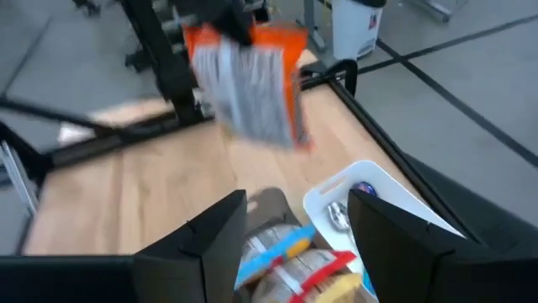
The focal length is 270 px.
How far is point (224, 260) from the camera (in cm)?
7.5
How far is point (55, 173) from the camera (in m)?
0.639
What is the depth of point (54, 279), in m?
0.035
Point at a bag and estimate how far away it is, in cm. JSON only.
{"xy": [248, 84], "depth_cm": 24.6}
